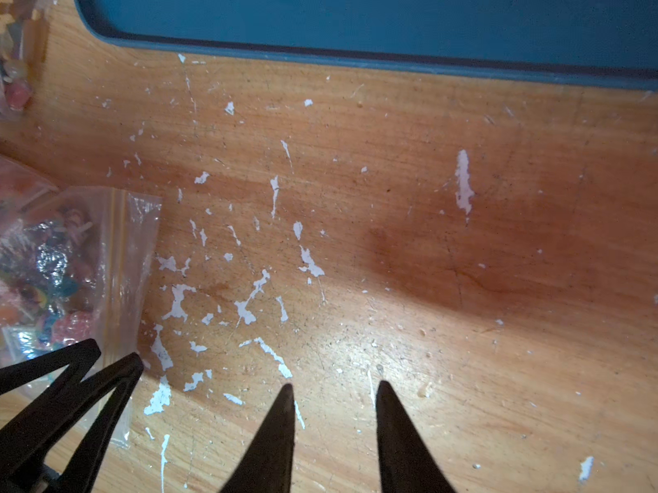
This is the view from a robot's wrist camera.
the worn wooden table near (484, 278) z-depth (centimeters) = 14
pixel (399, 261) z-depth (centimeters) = 15
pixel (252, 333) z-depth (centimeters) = 18
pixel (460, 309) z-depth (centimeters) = 14
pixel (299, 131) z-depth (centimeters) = 16
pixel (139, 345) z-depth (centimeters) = 21
